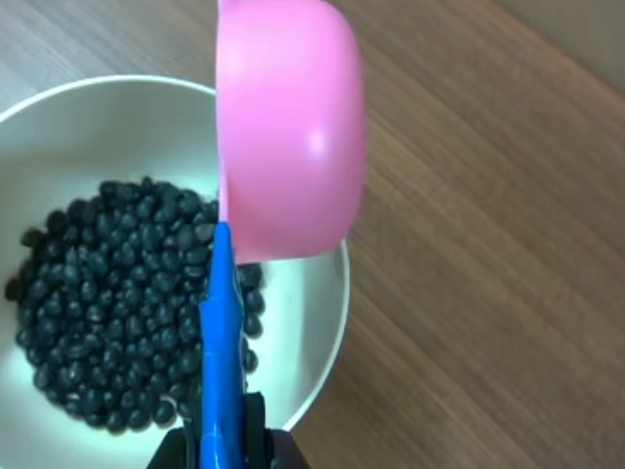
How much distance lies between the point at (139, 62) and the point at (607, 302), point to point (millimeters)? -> About 317 millimeters
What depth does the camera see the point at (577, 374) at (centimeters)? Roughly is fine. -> About 33 centimeters
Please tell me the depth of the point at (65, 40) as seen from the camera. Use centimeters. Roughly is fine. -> About 34 centimeters
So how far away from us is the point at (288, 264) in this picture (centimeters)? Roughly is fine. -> About 26 centimeters
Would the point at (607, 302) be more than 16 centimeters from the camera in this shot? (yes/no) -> Yes
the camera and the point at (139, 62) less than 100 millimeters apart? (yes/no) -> No
